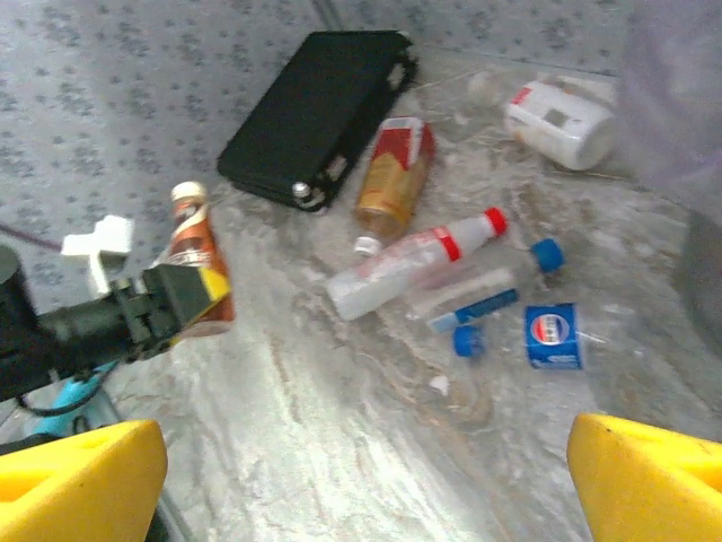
Operator: From the camera, how far is pixel 676,385 in centimetres? A rough figure will do.
Robot: About 36 centimetres from the camera.
Operator: Is pixel 152,483 set back farther from the camera than pixel 448,133?
Robot: No.
Operator: Pixel 207,232 nearer to the lens than pixel 24,154?
Robot: Yes.
Operator: In terms of distance to the camera, which is greater: pixel 553,282 or pixel 681,98?
Robot: Looks like pixel 553,282.
Operator: Work out how far pixel 681,98 is from pixel 676,385. Use centimetres. A rough figure will do.
Robot: Around 28 centimetres, point to point.
